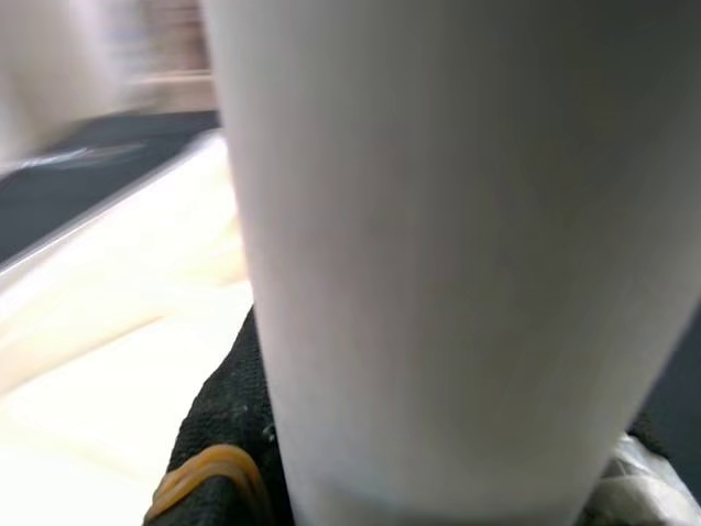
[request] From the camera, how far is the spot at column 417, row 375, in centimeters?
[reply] 5.4 cm.
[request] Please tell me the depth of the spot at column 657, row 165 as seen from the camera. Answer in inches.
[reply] 1.7 in.
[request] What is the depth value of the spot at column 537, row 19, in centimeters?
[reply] 3.8 cm.
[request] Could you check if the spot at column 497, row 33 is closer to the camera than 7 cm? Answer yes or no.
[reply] Yes.
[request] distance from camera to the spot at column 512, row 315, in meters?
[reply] 0.049 m.
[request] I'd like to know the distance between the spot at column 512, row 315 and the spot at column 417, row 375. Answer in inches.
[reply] 0.5 in.
